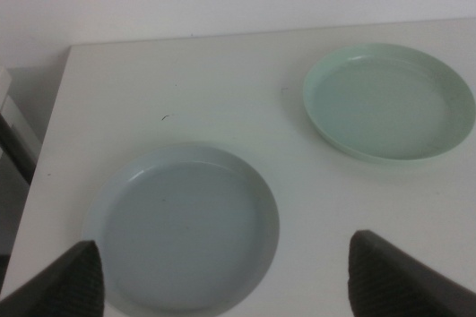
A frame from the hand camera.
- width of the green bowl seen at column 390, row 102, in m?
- ~0.191 meters.
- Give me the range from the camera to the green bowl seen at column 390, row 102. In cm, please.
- ~50.7 centimeters.
